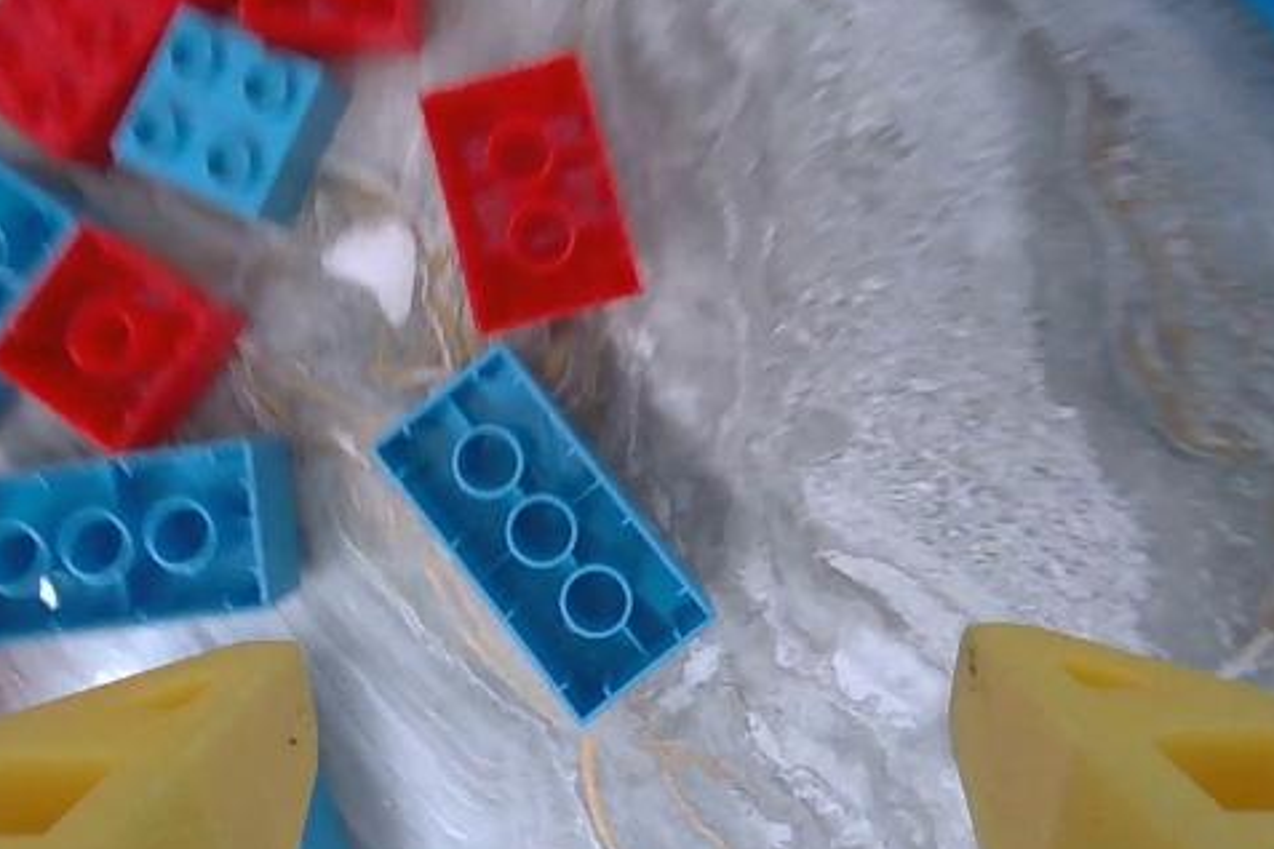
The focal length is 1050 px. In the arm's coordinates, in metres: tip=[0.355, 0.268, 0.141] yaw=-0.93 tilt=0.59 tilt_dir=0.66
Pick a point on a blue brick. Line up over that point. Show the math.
Blue brick: pixel (543, 529)
Going straight down, the gripper lands at: (640, 559)
Offset right in the image: about -0.018 m
Offset up in the image: about 0.006 m
Image right, in the arm's axes = (cos(yaw), sin(yaw)) = (cos(-0.93), sin(-0.93)) = (0.598, -0.802)
Image up, in the arm's axes = (-sin(yaw), cos(yaw)) = (0.802, 0.598)
Move = offset right * image right + offset up * image up = -0.018 * (0.598, -0.802) + 0.006 * (0.802, 0.598) = (-0.006, 0.018) m
Goal = tip + move = (0.355, 0.268) + (-0.006, 0.018) = (0.349, 0.286) m
Distance to move = sqrt((-0.006)^2 + 0.018^2) = 0.019 m
Already lined up (within 0.02 m)? 0.019 < 0.02, so yes
